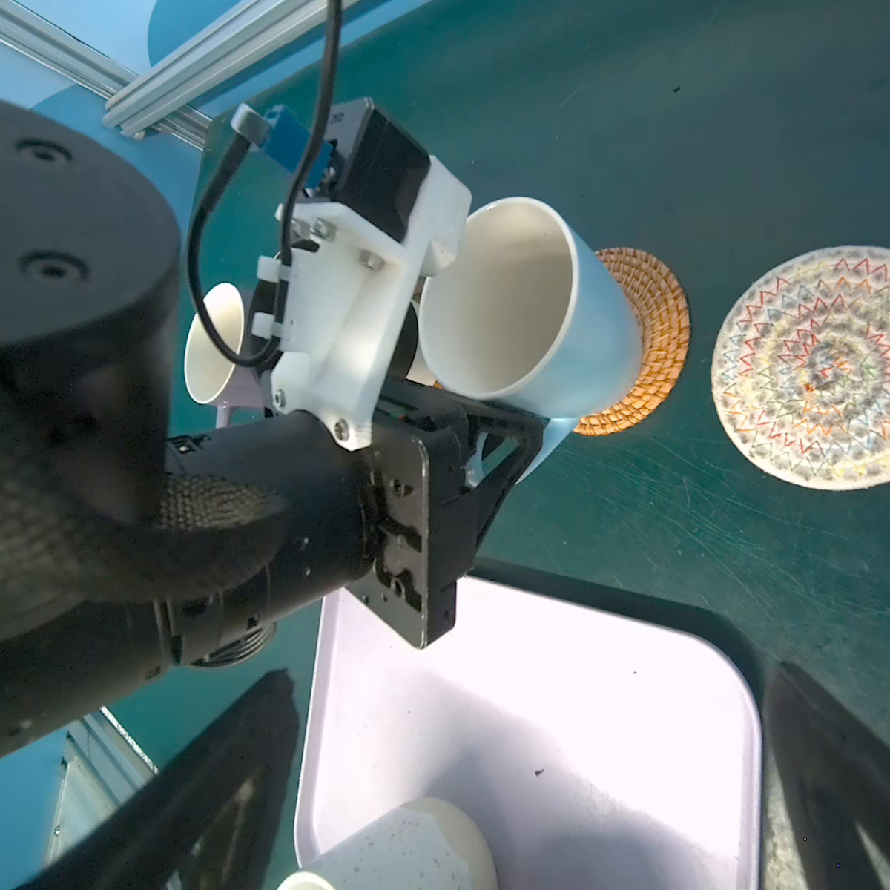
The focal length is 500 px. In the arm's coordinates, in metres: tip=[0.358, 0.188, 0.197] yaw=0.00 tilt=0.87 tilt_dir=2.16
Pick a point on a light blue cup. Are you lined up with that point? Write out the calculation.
Light blue cup: at (563, 344)
Going straight down, the gripper lands at: (721, 592)
Gap right in the picture ≈ -0.027 m
Gap up in the picture ≈ 0.094 m
Picture right, in the arm's axes = (cos(yaw), sin(yaw)) = (cos(0.00), sin(0.00)) = (1.000, 0.000)
Picture up, in the arm's axes = (-sin(yaw), cos(yaw)) = (0.000, 1.000)
Move = gap right × picture right + gap up × picture up = -0.027 × (1.000, 0.000) + 0.094 × (0.000, 1.000) = (-0.027, 0.094) m
Target = tip + move = (0.358, 0.188) + (-0.027, 0.094) = (0.331, 0.282) m
Length of the move = √((-0.027)² + 0.094²) = 0.098 m
Lined up (within 0.02 m)? 0.098 ≥ 0.02, so no
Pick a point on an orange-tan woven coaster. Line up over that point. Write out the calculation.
Orange-tan woven coaster: at (647, 279)
Going straight down, the gripper lands at: (721, 592)
Gap right in the picture ≈ -0.025 m
Gap up in the picture ≈ 0.161 m
Picture right, in the arm's axes = (cos(yaw), sin(yaw)) = (cos(0.00), sin(0.00)) = (1.000, 0.000)
Picture up, in the arm's axes = (-sin(yaw), cos(yaw)) = (0.000, 1.000)
Move = gap right × picture right + gap up × picture up = -0.025 × (1.000, 0.000) + 0.161 × (0.000, 1.000) = (-0.025, 0.161) m
Target = tip + move = (0.358, 0.188) + (-0.025, 0.161) = (0.333, 0.349) m
Length of the move = √((-0.025)² + 0.161²) = 0.163 m
Lined up before moving (within 0.02 m)? 0.163 ≥ 0.02, so no
